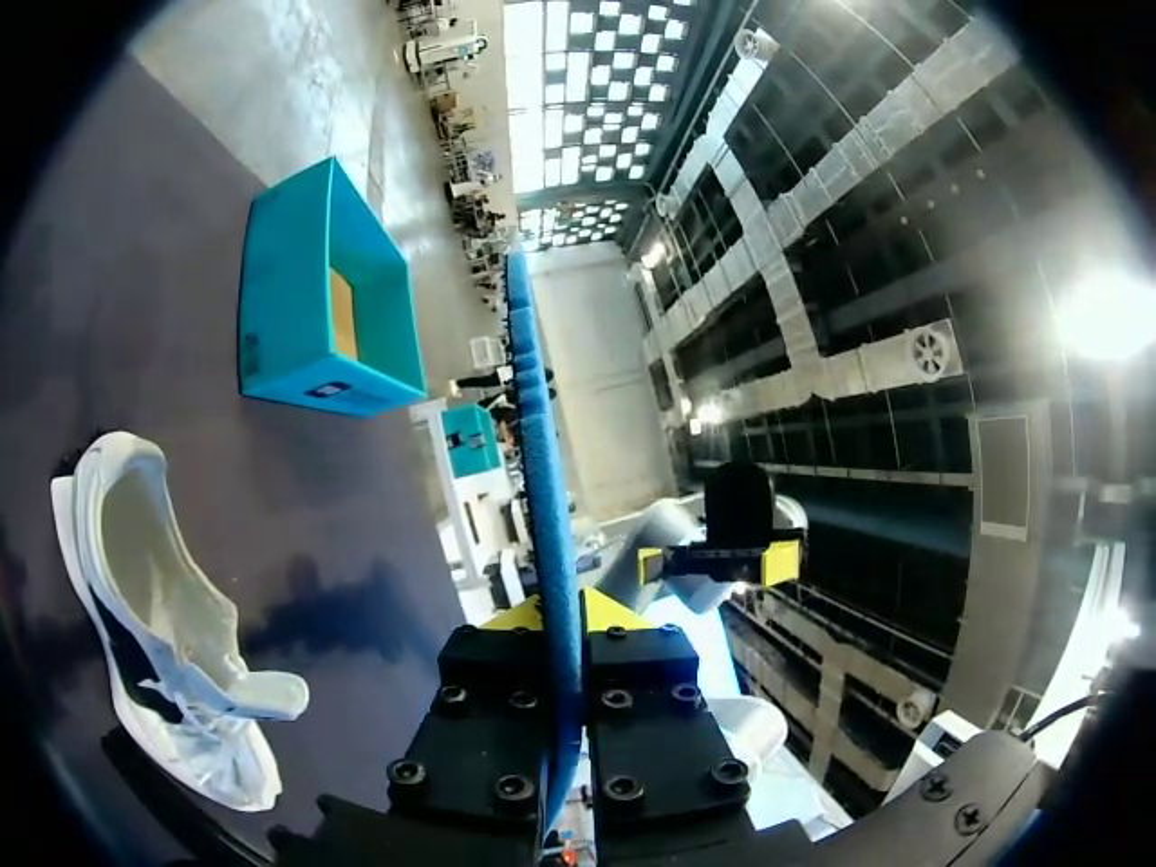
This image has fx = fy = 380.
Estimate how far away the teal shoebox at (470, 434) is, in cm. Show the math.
True span ~ 28.2 cm
Opposite edges: (465, 407), (478, 475)
Span in the image = sqrt((478 - 465)**2 + (475 - 407)**2) = 69 px
Depth = focal length * true span / span in the image = 380 * 28.2 / 69 = 155.3 cm
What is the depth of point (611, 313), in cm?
902.9
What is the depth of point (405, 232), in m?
3.93
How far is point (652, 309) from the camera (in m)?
9.00
